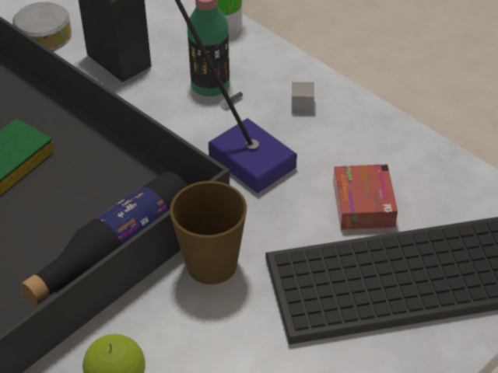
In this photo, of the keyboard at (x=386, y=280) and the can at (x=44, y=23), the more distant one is the can.
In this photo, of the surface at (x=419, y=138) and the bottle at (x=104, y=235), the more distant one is the surface at (x=419, y=138).
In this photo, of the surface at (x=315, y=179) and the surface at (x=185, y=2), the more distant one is the surface at (x=185, y=2).
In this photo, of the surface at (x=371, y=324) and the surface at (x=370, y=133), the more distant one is the surface at (x=370, y=133).
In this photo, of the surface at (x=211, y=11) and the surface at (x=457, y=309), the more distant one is the surface at (x=211, y=11).
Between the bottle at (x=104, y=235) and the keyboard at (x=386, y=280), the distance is 0.33 m.
